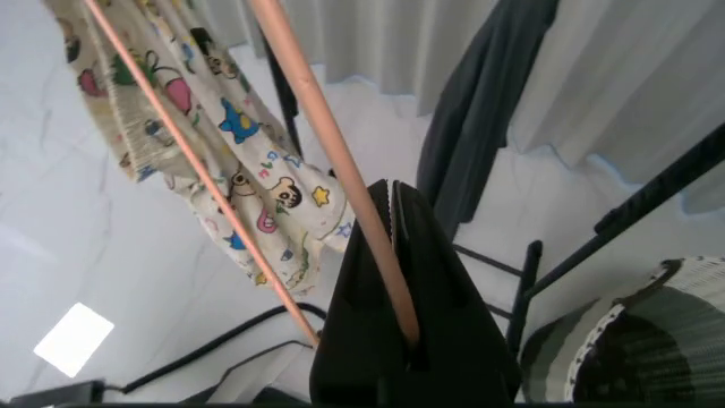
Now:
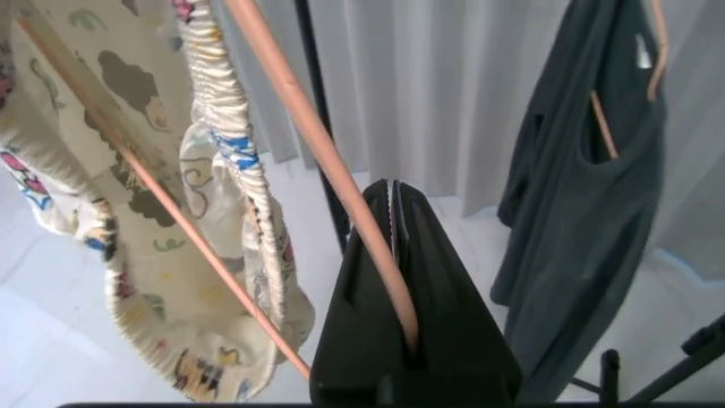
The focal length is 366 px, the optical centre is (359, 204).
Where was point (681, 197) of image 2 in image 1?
[622, 101]
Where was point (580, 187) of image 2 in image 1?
[525, 49]
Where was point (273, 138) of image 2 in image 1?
[218, 21]
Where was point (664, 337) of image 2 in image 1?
[583, 231]
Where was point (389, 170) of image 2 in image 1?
[345, 66]
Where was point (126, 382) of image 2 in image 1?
[69, 269]
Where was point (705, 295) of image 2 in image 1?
[624, 196]
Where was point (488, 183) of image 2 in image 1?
[445, 81]
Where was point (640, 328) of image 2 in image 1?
[565, 223]
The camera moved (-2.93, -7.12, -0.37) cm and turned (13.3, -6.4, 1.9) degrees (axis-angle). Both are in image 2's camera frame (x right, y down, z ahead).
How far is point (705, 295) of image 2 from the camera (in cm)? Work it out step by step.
Match in image 1: (624, 196)
Lens distortion: too large to triangulate
Depth ~ 115.8 cm
